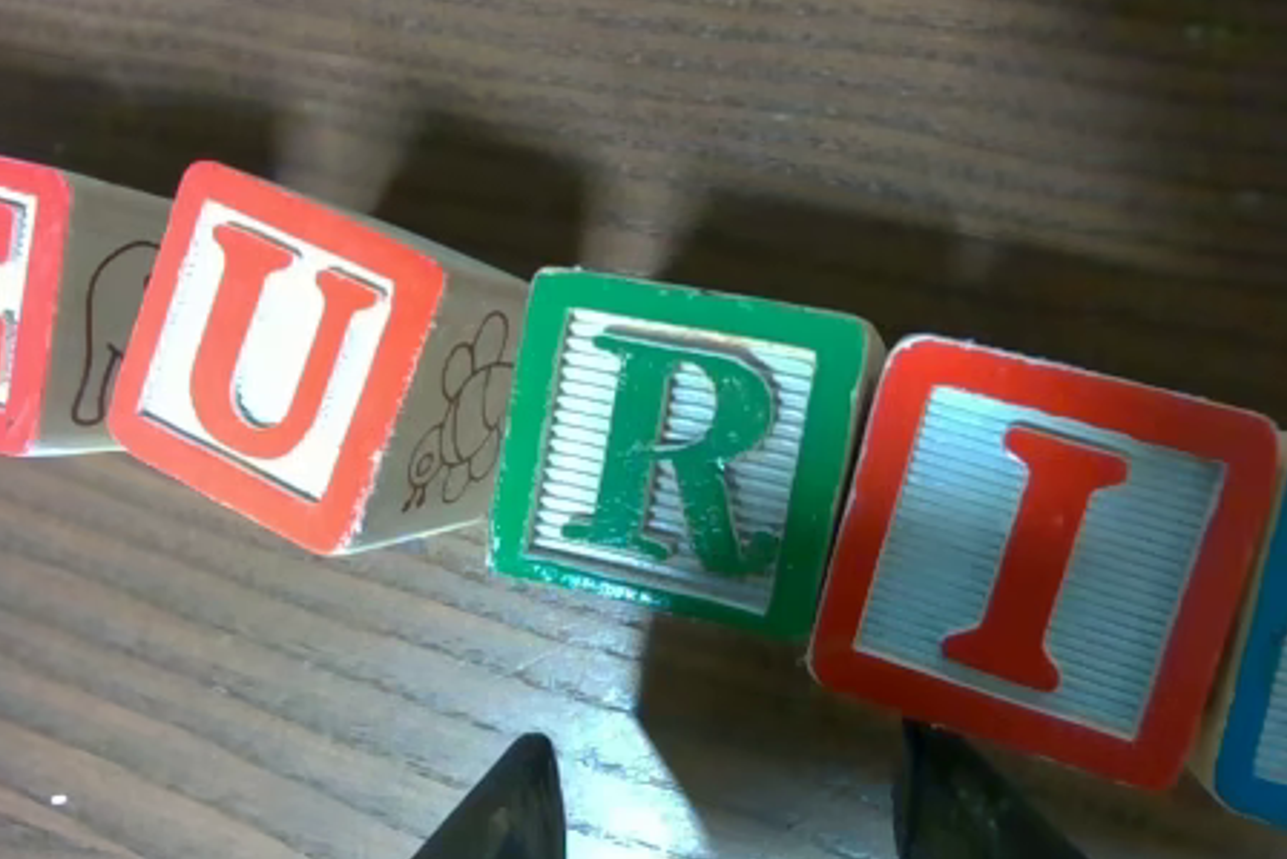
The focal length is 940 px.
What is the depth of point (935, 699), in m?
0.08
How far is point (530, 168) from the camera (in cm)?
11.3
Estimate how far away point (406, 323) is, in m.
0.09
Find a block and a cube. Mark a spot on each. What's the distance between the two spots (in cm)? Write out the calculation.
Block: pixel (690, 389), depth ≈ 8.0 cm
Cube: pixel (1052, 527), depth ≈ 7.3 cm
Difference in the image plane ≈ 3.1 cm
Depth difference = 8.0 − 7.3 = 0.7 cm
Distance = √(difference in the image plane² + depth difference²) = √(3.1² + 0.7²) = 3.2 cm
